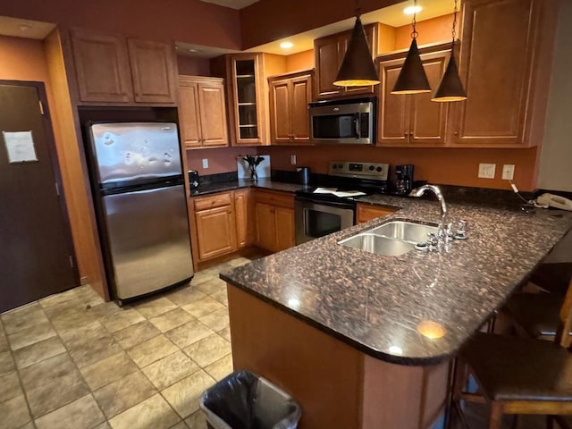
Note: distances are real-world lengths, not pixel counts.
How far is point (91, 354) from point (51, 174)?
181 cm

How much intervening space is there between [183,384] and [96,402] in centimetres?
49

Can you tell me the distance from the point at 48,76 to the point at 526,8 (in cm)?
385

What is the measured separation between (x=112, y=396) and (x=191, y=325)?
0.83 metres

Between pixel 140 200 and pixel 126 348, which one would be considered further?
pixel 140 200

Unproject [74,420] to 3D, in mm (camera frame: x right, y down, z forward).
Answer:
(-1175, 1146, 1927)

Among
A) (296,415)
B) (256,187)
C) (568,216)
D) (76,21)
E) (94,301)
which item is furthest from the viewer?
(256,187)

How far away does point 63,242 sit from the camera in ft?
11.4

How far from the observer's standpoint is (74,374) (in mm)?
2297

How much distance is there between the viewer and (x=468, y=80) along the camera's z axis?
2.56 meters

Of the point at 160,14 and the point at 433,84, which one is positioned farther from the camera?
the point at 160,14

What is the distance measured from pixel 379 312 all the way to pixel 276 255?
714 millimetres

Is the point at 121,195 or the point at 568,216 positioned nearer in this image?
the point at 568,216

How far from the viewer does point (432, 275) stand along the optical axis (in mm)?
1521

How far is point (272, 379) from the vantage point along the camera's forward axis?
1.53 m

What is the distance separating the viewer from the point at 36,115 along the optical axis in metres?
3.16

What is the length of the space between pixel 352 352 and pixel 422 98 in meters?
2.40

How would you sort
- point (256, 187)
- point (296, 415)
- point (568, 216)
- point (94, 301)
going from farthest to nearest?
point (256, 187), point (94, 301), point (568, 216), point (296, 415)

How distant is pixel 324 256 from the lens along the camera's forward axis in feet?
5.89

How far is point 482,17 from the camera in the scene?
95.5 inches

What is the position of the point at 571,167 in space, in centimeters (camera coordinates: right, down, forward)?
(210, -35, 255)

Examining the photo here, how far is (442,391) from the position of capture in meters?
1.66

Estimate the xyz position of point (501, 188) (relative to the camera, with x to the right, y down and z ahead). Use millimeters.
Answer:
(1759, -215, 2824)
